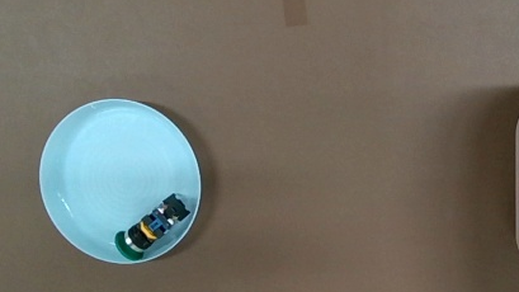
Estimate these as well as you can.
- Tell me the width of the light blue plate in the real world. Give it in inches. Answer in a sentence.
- Measured across, the light blue plate comes to 7.3 in.
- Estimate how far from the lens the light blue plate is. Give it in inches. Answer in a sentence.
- Along the camera's viewing axis, the light blue plate is 21.9 in out.
